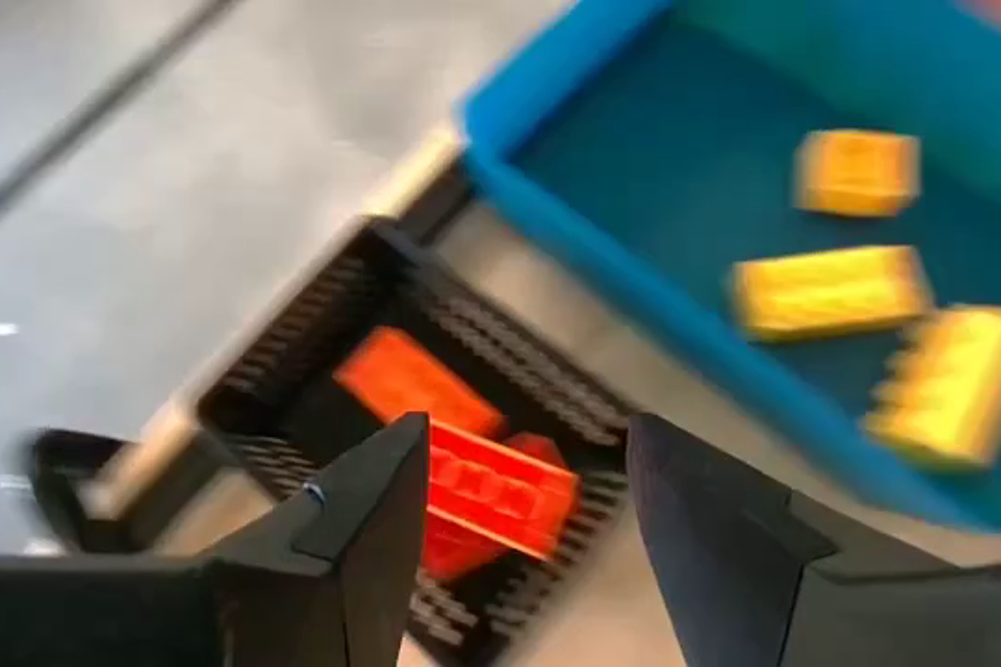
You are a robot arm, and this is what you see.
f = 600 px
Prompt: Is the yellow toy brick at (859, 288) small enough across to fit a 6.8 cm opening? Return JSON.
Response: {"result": true}

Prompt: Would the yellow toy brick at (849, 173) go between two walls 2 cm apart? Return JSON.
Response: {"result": false}

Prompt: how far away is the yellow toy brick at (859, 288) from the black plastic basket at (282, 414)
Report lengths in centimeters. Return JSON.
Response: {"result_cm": 26.1}

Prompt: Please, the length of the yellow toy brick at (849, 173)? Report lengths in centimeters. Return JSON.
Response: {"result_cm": 5.6}

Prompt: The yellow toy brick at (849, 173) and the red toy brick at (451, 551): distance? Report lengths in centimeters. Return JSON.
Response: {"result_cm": 24.3}

